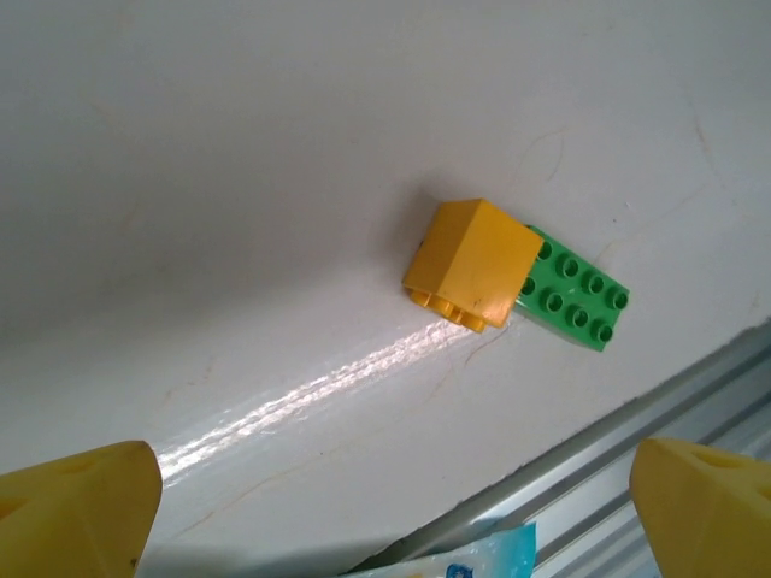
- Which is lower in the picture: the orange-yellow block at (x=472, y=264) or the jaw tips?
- the jaw tips
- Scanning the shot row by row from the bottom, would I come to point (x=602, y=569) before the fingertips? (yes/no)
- yes
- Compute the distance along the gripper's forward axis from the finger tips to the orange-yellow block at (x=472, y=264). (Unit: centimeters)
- roughly 8.7 centimeters
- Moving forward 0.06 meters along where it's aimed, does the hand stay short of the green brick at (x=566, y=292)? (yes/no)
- yes
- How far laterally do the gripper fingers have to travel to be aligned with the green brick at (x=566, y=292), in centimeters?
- 7.4 centimeters right
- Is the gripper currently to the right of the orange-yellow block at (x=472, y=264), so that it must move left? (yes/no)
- no
